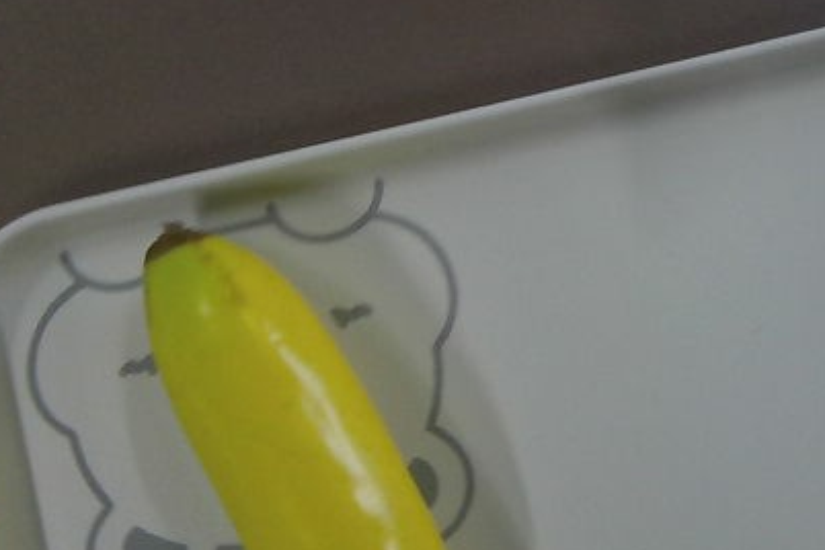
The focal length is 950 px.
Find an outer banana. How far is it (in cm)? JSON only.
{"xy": [288, 434], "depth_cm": 21.9}
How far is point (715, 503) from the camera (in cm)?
25.9
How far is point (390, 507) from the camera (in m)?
0.224
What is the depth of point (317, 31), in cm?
26.1
